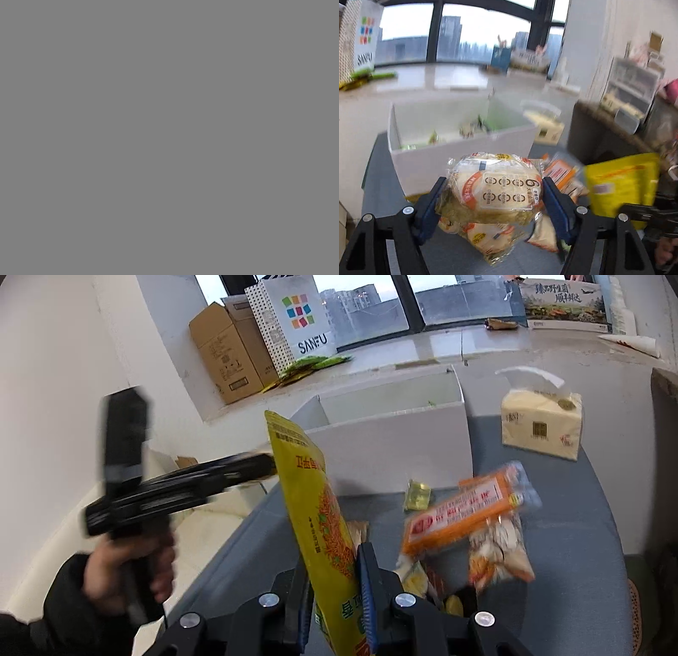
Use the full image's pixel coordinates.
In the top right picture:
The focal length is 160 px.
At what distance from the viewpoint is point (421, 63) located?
0.759 m

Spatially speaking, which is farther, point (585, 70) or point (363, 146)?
point (585, 70)

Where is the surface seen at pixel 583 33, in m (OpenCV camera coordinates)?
(0.452, -0.595, 0.668)

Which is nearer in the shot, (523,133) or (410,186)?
(410,186)

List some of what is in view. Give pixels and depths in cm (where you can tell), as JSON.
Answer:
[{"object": "white box", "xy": [427, 167], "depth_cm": 21.1}, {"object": "clear-wrapped bread pack", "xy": [498, 185]}, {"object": "grey table", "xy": [380, 190], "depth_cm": 21.5}]

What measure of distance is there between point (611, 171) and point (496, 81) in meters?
0.544

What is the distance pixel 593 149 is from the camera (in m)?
1.221

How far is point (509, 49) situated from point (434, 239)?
2.850ft

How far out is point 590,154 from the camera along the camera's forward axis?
4.109ft

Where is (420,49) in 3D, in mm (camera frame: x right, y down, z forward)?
(-527, -543, 720)

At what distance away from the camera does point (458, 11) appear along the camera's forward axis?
2.234ft

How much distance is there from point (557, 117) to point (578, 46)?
1.902 feet

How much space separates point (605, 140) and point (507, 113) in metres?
1.178

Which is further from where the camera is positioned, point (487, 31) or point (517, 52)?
point (487, 31)

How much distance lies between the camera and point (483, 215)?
0.088 meters

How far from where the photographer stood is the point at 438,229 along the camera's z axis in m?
0.202

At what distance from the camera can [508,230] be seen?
216mm

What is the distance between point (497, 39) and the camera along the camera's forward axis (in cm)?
84.3
